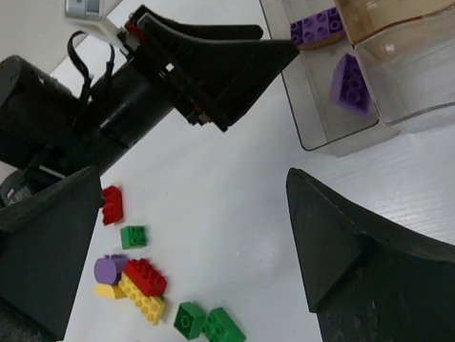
Q: After releasing the small green brick at (191,317), which way in the camera image should the wrist move to get to the purple brick at (347,90), right or left?
A: Right.
Q: To have a horizontal scan of the image reach the yellow brick at (151,305) before the purple brick at (347,90), should it begin at the left or right edge?
A: Left.
